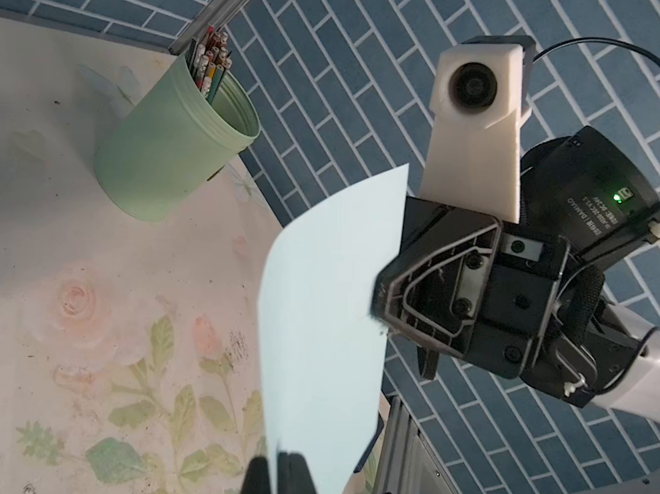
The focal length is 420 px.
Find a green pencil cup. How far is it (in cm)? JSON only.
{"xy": [177, 138], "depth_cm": 40.6}
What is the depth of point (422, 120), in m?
0.655
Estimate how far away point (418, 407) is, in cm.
76.1
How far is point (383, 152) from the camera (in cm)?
68.8
